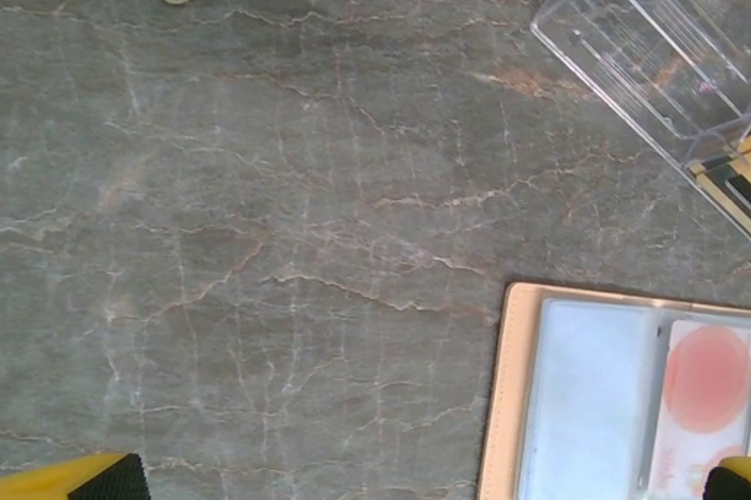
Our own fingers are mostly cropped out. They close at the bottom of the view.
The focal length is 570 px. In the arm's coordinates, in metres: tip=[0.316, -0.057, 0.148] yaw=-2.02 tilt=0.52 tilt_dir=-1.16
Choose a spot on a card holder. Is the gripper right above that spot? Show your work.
Card holder: pixel (548, 465)
Spot straight below the gripper: (303, 340)
Offset right in the picture ≈ 0.104 m
Offset up in the picture ≈ -0.062 m
Picture right, in the arm's axes = (cos(yaw), sin(yaw)) = (cos(-2.02), sin(-2.02)) = (-0.434, -0.901)
Picture up, in the arm's axes = (-sin(yaw), cos(yaw)) = (0.901, -0.434)
Move = offset right · picture right + offset up · picture up = 0.104 · (-0.434, -0.901) + (-0.062) · (0.901, -0.434) = (-0.101, -0.067) m
Goal = tip + move = (0.316, -0.057) + (-0.101, -0.067) = (0.215, -0.124) m
Length of the move = √((-0.101)² + (-0.067)²) = 0.121 m
Lined up (within 0.02 m)? 0.121 ≥ 0.02, so no
